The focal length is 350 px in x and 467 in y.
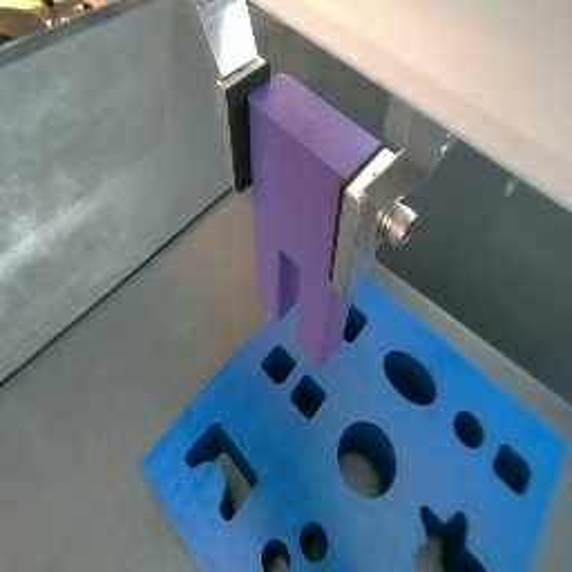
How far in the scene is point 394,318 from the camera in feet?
1.038

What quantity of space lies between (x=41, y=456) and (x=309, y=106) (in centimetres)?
33.1

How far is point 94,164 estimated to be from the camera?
396 mm

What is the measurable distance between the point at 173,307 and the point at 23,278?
0.150m

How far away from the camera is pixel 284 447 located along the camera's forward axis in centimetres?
26.1

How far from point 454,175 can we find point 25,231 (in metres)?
0.434

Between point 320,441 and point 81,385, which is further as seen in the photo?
point 81,385

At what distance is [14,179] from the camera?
1.170 feet

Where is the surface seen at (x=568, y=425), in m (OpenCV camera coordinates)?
(0.264, 0.096, 0.316)

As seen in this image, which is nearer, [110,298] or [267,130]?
[267,130]

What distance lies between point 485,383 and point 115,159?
42.0 cm

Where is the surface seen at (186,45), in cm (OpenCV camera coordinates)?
(-12.4, -24.0, 46.0)

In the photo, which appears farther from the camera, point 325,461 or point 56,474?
point 56,474

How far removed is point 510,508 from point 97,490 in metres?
0.320

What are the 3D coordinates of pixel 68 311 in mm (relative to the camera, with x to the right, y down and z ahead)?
(-227, 21, 371)

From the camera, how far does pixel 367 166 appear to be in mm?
116

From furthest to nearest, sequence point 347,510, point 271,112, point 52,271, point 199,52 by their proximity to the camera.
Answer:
point 199,52 > point 52,271 > point 347,510 > point 271,112

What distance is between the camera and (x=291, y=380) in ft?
0.946

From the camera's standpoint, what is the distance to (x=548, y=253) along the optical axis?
300mm

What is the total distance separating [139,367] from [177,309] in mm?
62

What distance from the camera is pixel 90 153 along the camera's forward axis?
1.294 ft

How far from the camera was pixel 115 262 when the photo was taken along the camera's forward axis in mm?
398

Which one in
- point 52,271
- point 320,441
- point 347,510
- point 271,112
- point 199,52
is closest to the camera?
point 271,112
